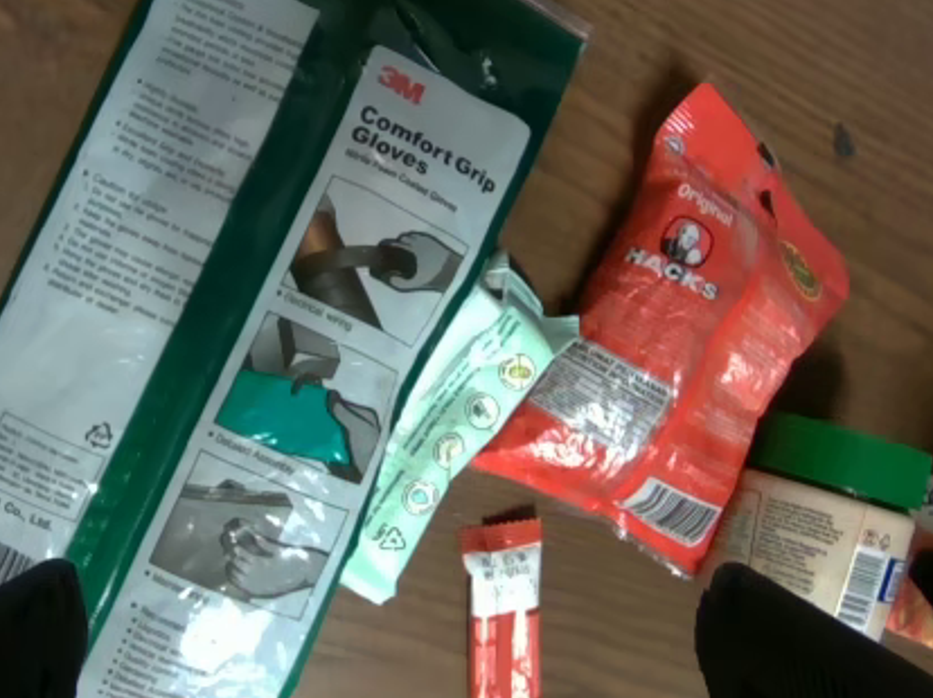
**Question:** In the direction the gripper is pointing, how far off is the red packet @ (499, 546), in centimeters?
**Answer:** 15.0

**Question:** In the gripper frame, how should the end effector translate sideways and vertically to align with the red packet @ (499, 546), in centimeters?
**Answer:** 4.4 to the right, then 12.3 down

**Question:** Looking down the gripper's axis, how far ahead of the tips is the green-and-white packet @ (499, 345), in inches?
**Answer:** 6.2

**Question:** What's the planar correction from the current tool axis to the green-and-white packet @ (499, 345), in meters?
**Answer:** 0.040 to the right, then 0.040 down

